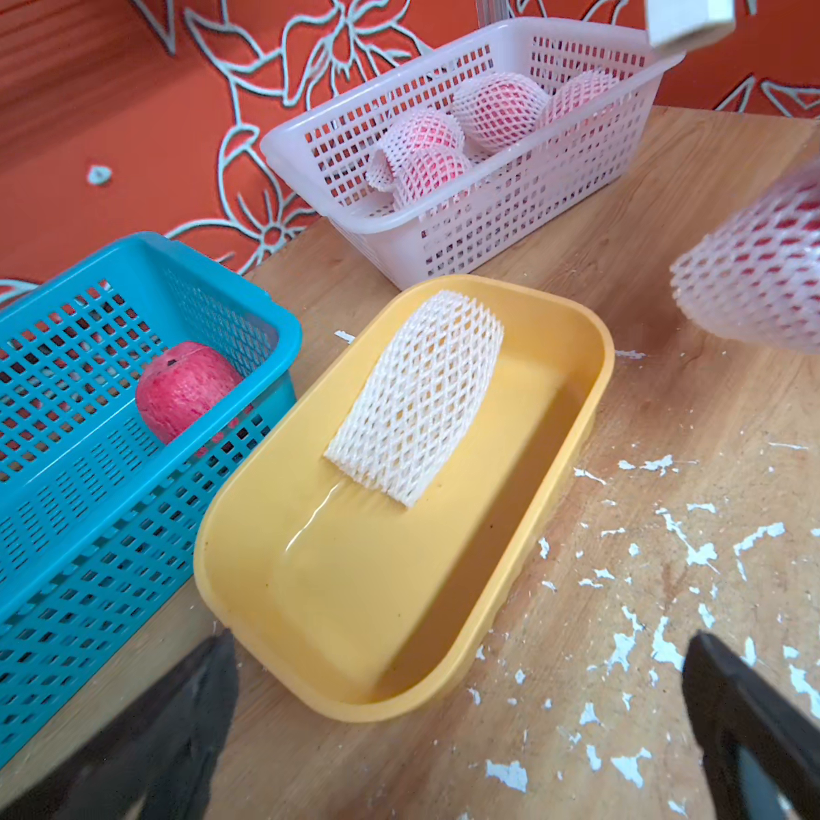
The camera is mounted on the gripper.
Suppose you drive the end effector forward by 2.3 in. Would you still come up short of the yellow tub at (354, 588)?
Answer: Yes.
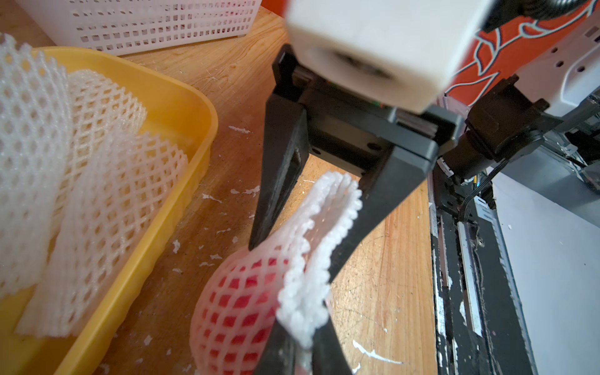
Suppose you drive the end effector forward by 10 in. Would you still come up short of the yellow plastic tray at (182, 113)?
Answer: No.
